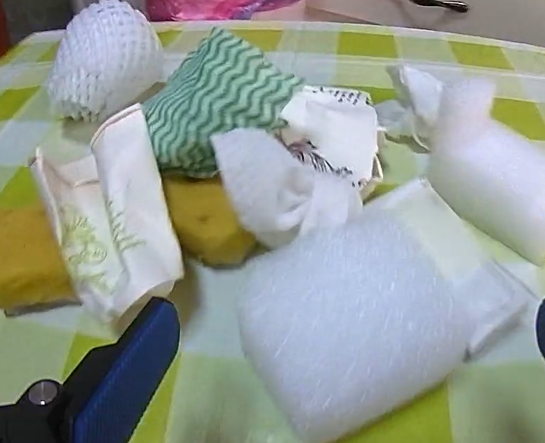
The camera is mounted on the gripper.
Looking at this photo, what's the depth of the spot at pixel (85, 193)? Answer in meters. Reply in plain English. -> 0.185 m, roughly.
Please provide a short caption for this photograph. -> Assorted packaging and cloth on a checked tablecloth
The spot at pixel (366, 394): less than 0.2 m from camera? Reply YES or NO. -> YES.
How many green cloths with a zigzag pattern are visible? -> There is one green cloth with a zigzag pattern.
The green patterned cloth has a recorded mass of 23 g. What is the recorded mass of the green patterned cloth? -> The recorded mass of the green patterned cloth is 23 g.
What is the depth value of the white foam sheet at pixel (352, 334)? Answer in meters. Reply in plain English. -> Somewhere near 0.132 m.
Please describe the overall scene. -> A collection of soft items, including white foam packaging, crumpled white tissue-like pieces, a patterned green cloth and yellowish-brown sponge-like objects, lies on a green and white checked tablecloth. Part of a dark blue and black gripper is visible at the lower left.
